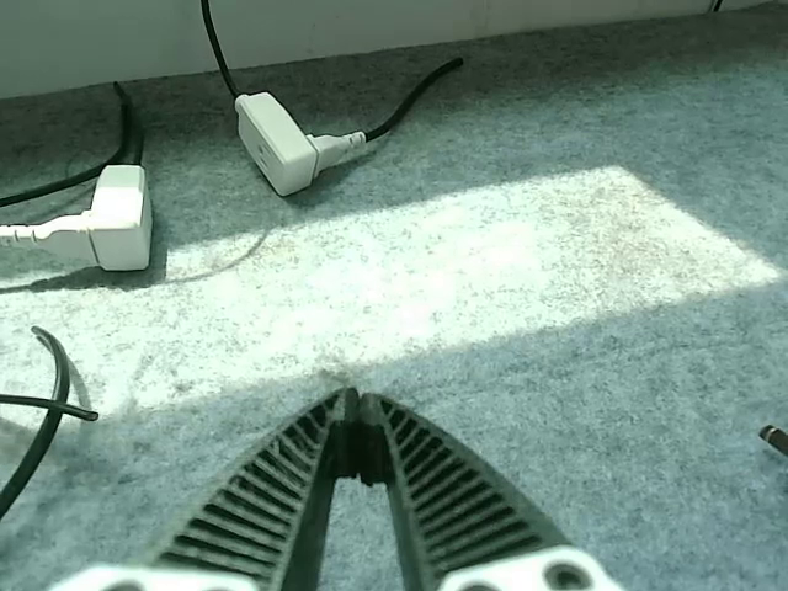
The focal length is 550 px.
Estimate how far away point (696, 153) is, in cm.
32.9
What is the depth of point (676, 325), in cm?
24.2
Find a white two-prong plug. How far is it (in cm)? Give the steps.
Location: (291, 156)
Endpoints: (267, 92), (324, 169)
Apparent size = sqrt((324 - 267)^2 + (169 - 92)^2) = 96 px
True size ≈ 5.0 cm
Distance from the camera = focal length * true size / apparent size = 550 * 5.0 / 96 = 28.6 cm
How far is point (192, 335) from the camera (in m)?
0.239
